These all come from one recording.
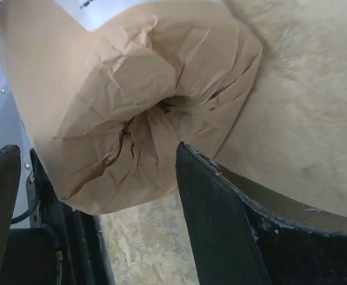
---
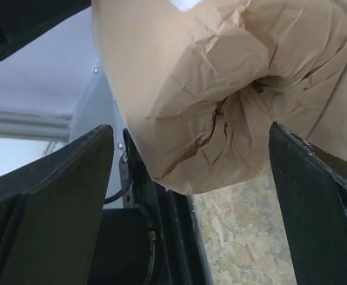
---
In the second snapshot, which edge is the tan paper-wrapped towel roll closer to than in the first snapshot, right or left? right
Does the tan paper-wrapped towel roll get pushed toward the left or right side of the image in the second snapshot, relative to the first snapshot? right
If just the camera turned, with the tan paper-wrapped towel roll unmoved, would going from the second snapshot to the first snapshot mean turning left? no
